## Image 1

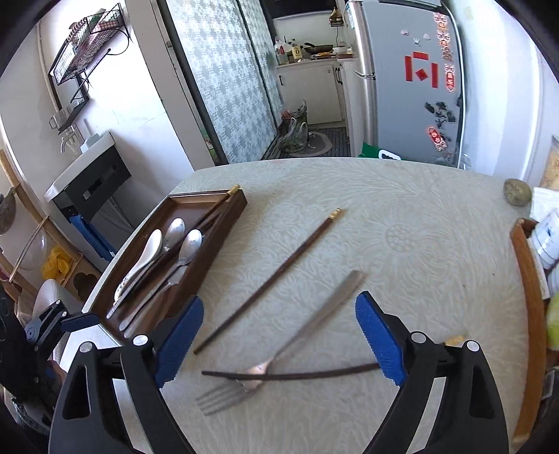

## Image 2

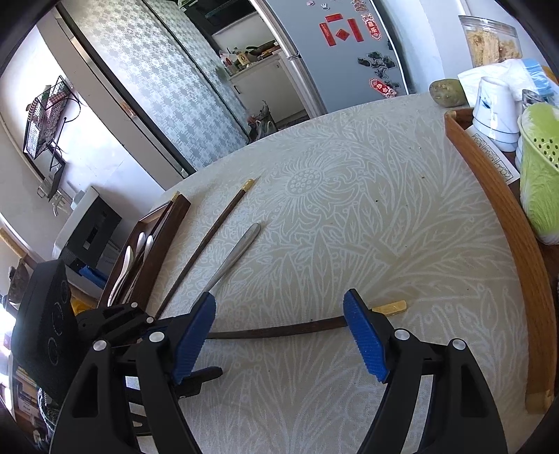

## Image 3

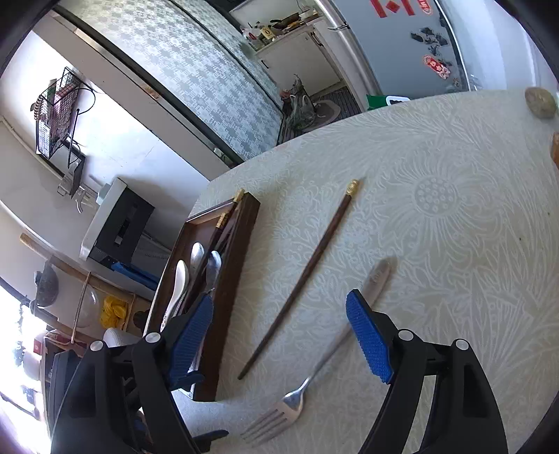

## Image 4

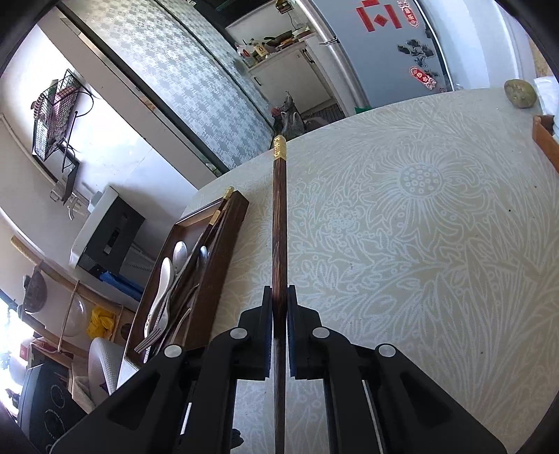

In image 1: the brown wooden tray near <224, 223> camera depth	29 centimetres
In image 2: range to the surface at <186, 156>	100 centimetres
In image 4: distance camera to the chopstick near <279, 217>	12 centimetres
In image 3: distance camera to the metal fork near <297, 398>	14 centimetres
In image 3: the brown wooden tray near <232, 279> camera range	25 centimetres
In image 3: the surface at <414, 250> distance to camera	15 centimetres
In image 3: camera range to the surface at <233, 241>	26 centimetres
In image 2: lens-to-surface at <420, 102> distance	24 centimetres
